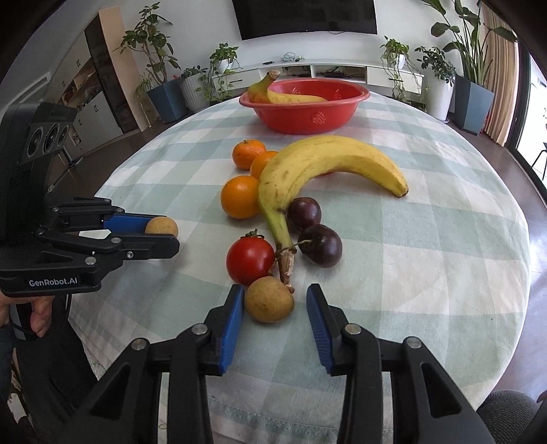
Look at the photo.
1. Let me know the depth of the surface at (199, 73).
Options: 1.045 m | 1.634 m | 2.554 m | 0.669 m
1.634 m
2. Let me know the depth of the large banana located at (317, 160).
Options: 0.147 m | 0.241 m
0.147 m
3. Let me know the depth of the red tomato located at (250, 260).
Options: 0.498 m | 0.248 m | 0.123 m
0.123 m
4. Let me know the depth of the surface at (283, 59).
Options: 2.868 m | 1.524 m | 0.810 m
1.524 m
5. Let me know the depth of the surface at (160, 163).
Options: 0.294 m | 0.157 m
0.294 m
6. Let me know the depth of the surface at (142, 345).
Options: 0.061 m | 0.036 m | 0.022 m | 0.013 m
0.061 m
